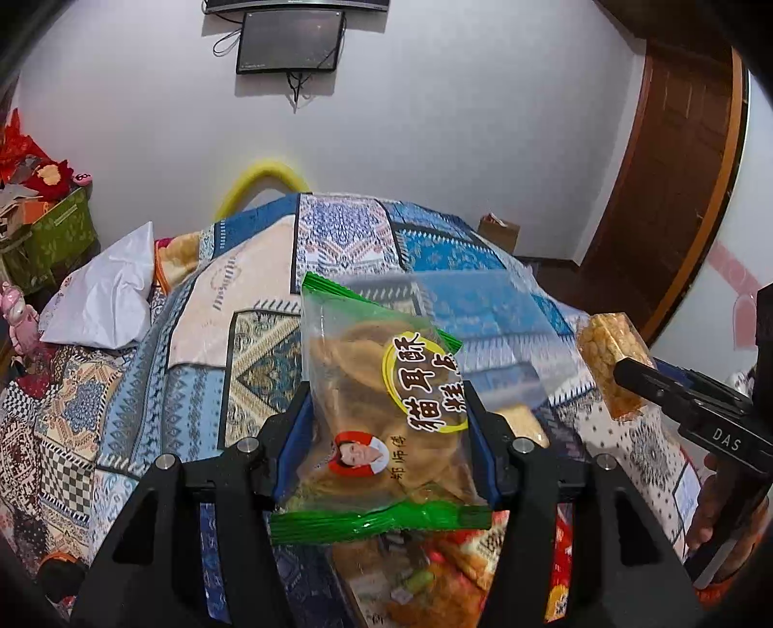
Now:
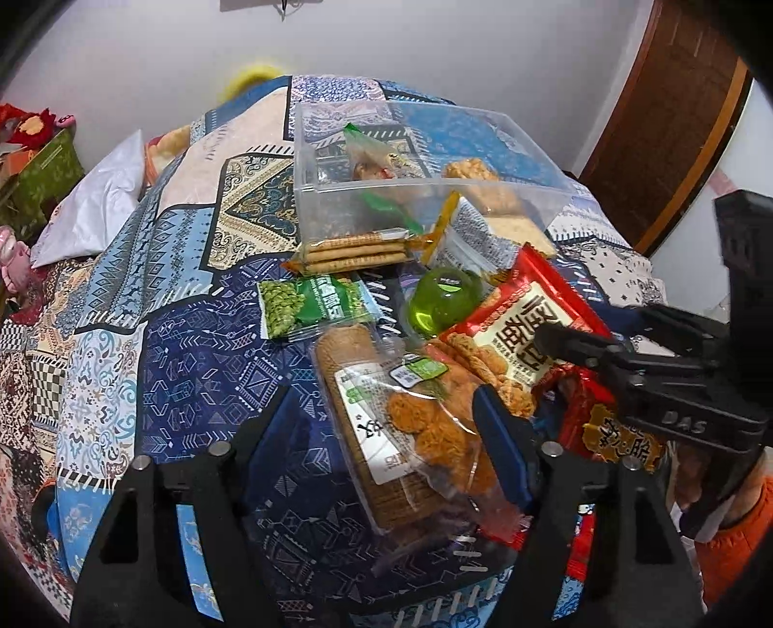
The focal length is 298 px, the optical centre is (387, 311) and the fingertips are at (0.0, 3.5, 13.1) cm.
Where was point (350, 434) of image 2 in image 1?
[361, 617]
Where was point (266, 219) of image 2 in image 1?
[277, 400]
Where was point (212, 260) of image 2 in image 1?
[228, 437]
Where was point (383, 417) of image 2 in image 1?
[385, 613]
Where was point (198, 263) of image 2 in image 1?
[215, 442]
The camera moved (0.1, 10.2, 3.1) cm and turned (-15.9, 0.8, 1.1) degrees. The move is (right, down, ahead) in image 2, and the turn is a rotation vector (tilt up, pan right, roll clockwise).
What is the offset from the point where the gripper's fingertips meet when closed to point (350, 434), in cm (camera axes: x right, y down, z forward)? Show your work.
Match in image 1: (361, 617)
Lens distortion: too large to triangulate
Estimated depth ≈ 12.8 cm
Right of the camera ≈ -1.7 cm
Down from the camera ≈ 5.6 cm
Offset = (right, down, depth) - fingertips = (-1.7, 5.6, 12.8) - (0.0, 3.5, 13.1) = (-1.7, 2.1, -0.3) cm
Is that point where the fingertips would close? no
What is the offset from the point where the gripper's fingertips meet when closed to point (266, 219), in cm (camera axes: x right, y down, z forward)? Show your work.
Match in image 1: (277, 400)
Lens distortion: too large to triangulate
Estimated depth ≈ 26.0 cm
Right of the camera ≈ -11.7 cm
Down from the camera ≈ -8.9 cm
Offset = (right, down, depth) - fingertips = (-11.7, -8.9, 26.0) - (0.0, 3.5, 13.1) = (-11.7, -12.4, 12.9) cm
Is that point where the fingertips would close? no
